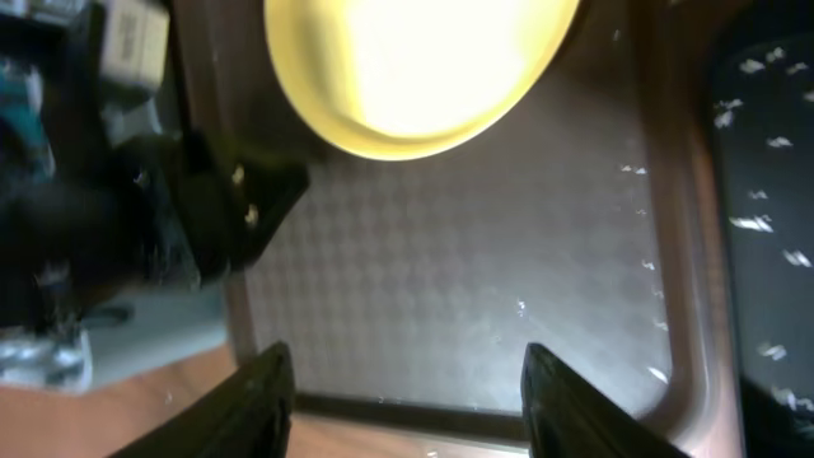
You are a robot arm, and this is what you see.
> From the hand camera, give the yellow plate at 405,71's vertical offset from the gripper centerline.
54 millimetres up in the tool frame.
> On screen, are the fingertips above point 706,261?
No.
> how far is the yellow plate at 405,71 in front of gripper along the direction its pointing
Approx. 177 millimetres.
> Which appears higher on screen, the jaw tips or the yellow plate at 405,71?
In the picture, the yellow plate at 405,71 appears higher than the jaw tips.
